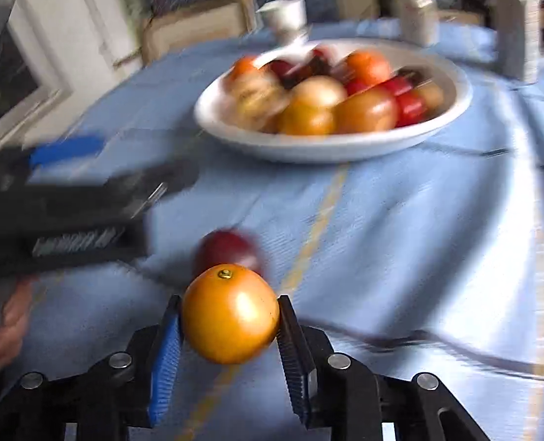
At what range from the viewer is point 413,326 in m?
0.129

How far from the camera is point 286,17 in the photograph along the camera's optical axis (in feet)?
1.428

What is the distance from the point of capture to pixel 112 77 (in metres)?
1.298

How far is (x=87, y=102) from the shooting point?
120.9 cm

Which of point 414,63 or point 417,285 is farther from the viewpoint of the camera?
point 414,63

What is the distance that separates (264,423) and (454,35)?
2.076ft

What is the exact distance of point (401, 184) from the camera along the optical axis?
196 mm

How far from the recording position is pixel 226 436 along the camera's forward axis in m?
0.107

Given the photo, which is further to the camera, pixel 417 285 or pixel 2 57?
pixel 2 57

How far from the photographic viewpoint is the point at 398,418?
66mm

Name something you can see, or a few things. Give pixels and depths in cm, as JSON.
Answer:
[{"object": "dark red plum", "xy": [227, 247], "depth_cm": 14.5}, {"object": "orange fruit", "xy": [229, 319], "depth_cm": 9.6}, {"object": "bowl", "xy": [328, 149], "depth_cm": 18.9}]

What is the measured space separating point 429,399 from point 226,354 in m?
0.068

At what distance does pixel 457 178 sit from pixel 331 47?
251 mm

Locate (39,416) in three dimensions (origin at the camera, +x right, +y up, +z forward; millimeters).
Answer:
(-53, -47, 44)

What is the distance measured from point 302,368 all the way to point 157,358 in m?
0.041

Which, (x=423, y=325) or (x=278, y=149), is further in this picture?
(x=278, y=149)

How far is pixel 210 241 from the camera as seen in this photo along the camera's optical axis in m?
0.151

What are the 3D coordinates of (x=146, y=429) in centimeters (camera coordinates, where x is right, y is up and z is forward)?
(-5.7, -10.2, 11.1)
